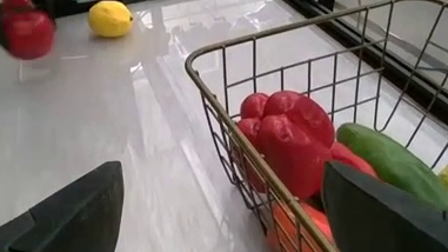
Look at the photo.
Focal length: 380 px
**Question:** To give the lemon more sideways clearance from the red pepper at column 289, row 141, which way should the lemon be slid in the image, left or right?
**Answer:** Left.

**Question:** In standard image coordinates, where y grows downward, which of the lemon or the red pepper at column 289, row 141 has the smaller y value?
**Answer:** The lemon.

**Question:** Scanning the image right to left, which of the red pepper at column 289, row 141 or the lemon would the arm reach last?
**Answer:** The lemon.

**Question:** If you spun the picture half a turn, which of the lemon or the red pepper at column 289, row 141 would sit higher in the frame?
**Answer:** The red pepper.

